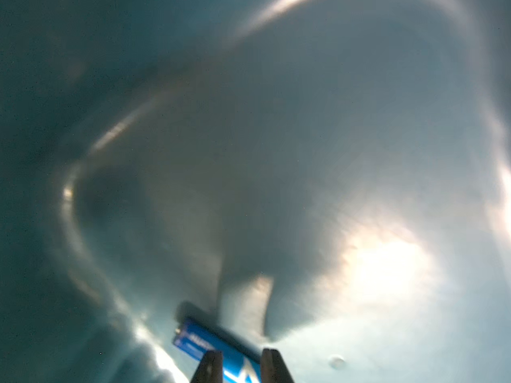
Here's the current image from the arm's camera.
Query: Where is the slim blue battery left-right relative to the gripper fingers, and how far? Reply in plain English.
Result: Roughly 1.9 cm to the left for the slim blue battery.
